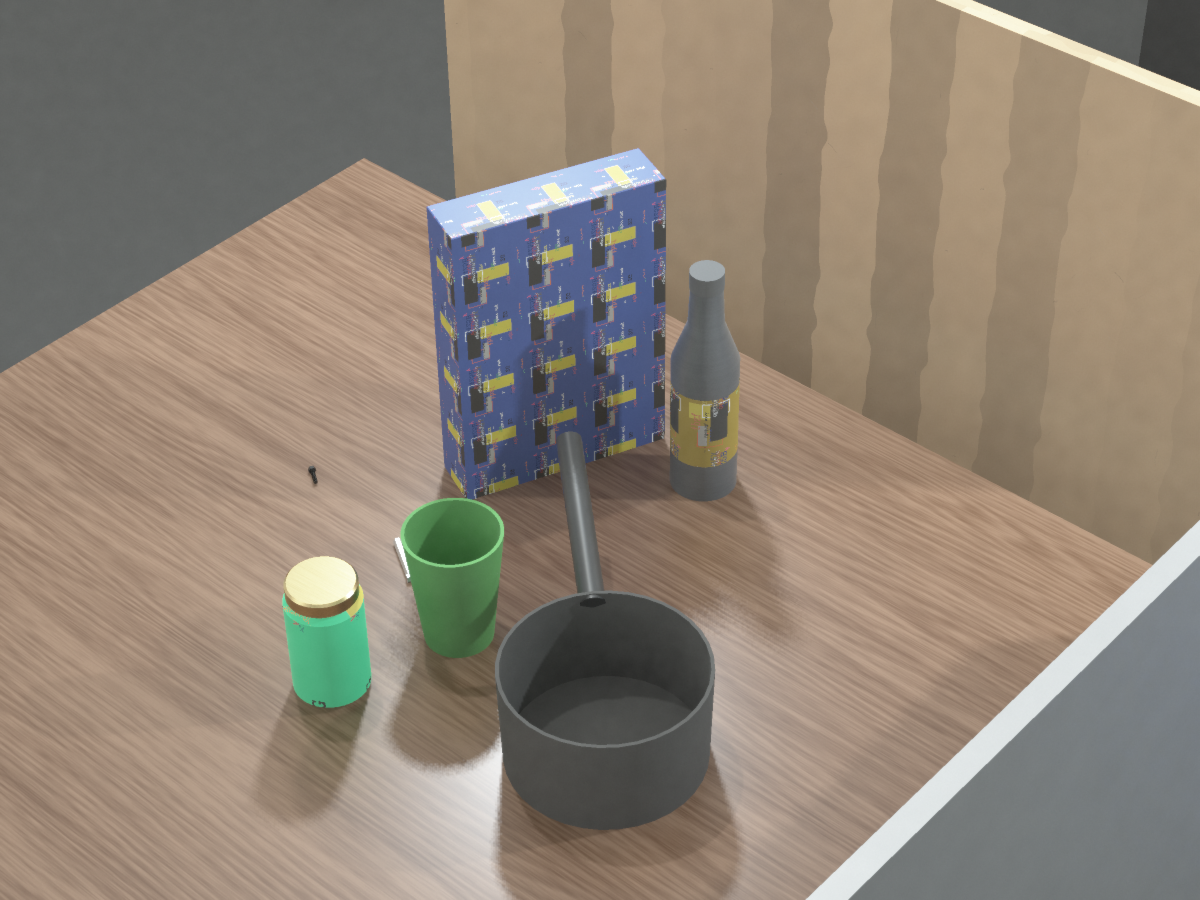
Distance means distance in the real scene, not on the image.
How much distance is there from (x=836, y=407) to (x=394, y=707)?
54.0cm

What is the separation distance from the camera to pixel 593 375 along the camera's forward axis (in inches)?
85.88

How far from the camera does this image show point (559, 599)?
1.971 meters

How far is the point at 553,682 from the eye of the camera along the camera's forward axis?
2.020 meters

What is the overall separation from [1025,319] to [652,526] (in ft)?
1.344

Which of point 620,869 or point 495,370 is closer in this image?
point 620,869

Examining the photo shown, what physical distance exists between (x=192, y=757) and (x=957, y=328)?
0.846 m

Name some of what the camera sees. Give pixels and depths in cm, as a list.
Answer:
- jar (326, 632): 195.2 cm
- bottle (704, 393): 212.2 cm

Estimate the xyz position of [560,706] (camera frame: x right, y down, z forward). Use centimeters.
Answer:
(-3.2, 20.7, 200.7)

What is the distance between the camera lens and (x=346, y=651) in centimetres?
197.3

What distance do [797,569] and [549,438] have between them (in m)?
0.252

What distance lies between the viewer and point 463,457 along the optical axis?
2175 mm

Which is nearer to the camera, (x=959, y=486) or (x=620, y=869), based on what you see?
(x=620, y=869)

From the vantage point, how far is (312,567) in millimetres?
1971

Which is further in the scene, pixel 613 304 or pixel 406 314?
pixel 406 314

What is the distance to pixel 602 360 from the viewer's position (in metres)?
2.175

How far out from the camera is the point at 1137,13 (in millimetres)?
4064

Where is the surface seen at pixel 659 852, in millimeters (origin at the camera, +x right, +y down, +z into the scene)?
(45, 307, 1894)
